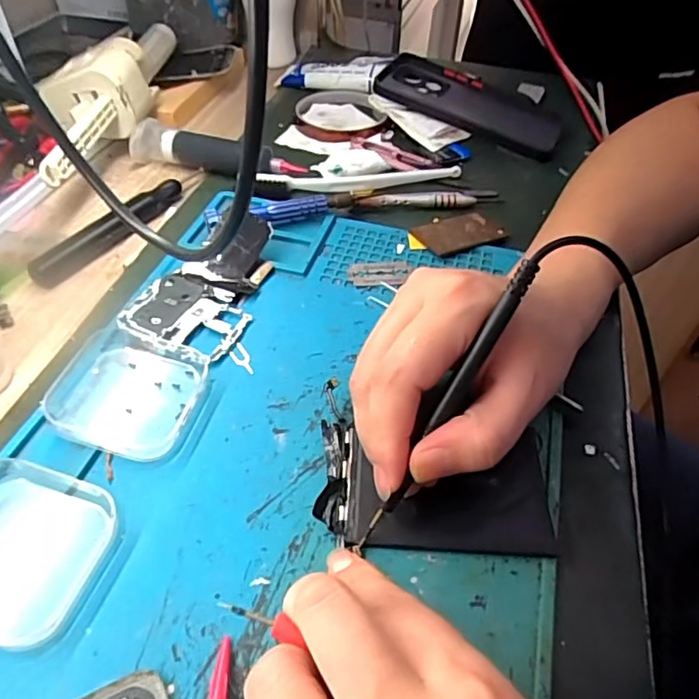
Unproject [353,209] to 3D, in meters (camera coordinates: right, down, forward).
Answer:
(0.003, -0.099, 0.403)

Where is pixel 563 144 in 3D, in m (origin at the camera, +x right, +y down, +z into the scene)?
(0.179, -0.172, 0.475)

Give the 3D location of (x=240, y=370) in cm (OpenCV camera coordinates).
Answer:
(-5.8, 1.1, 30.3)

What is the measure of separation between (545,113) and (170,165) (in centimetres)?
32.9

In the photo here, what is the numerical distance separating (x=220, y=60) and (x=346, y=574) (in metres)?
0.484

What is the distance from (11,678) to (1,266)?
0.815ft

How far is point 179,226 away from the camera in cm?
39.9

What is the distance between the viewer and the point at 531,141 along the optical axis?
47.5cm

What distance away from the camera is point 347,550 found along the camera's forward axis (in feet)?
0.763

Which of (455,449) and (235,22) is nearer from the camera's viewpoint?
(455,449)

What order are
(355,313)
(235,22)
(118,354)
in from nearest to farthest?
(118,354), (355,313), (235,22)

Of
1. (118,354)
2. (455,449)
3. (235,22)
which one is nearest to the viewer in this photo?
(455,449)

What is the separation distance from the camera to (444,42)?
161.7 cm

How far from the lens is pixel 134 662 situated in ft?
0.674

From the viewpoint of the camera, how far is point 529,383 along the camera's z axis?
22.8 cm

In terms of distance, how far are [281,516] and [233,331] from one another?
11.5 cm

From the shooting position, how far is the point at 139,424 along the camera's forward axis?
0.895 ft

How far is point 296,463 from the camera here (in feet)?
0.871

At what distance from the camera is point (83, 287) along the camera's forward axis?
350 mm

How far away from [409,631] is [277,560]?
7.6 cm

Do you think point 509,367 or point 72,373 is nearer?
point 509,367

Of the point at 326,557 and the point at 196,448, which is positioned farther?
the point at 196,448

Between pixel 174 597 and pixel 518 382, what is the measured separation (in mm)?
159
